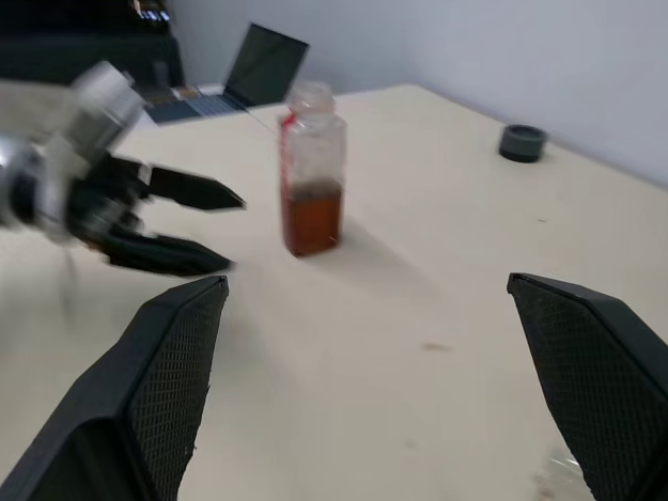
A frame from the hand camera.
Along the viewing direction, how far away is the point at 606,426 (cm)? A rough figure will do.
7

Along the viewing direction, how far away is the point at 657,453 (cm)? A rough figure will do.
6

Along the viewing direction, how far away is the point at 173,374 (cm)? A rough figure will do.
7

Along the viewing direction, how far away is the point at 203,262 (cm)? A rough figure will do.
27

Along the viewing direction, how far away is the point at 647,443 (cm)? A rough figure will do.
6

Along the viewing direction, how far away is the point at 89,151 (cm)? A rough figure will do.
25

